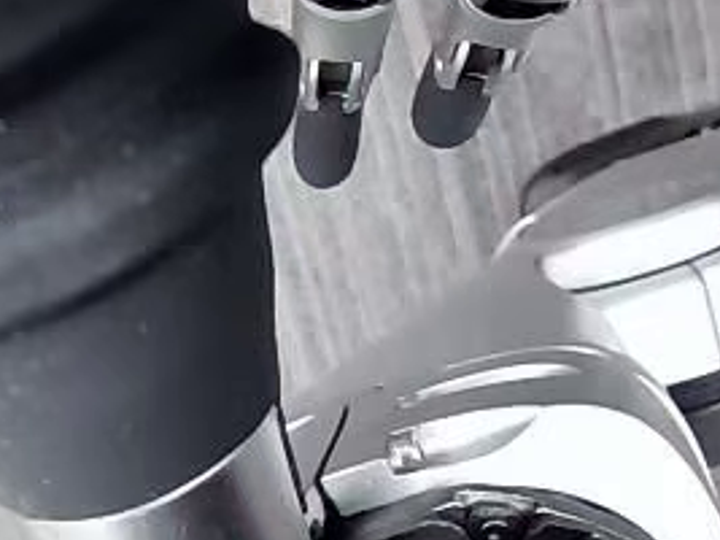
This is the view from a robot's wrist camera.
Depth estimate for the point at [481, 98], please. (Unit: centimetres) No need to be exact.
18 centimeters
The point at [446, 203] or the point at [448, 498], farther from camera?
the point at [446, 203]
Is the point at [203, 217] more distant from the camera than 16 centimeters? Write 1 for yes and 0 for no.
0
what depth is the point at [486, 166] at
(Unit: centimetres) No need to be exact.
60 centimeters
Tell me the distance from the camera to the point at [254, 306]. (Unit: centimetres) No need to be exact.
7 centimeters
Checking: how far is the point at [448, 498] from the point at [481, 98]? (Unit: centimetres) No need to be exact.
9 centimeters
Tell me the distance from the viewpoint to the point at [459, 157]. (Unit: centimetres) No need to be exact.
60 centimeters
